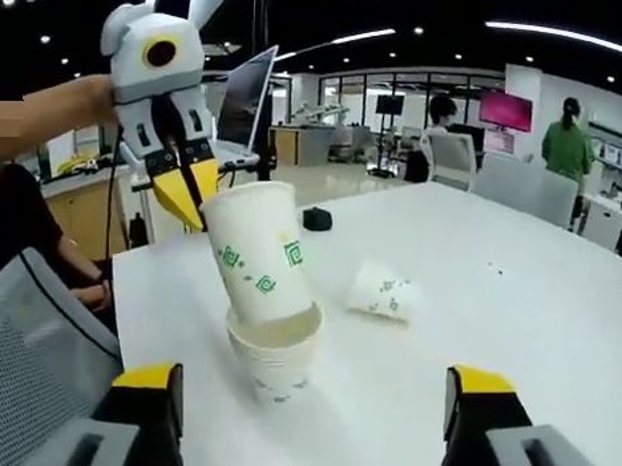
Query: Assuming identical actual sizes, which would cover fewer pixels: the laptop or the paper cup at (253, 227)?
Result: the laptop
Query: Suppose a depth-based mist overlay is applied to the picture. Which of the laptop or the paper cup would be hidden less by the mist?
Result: the paper cup
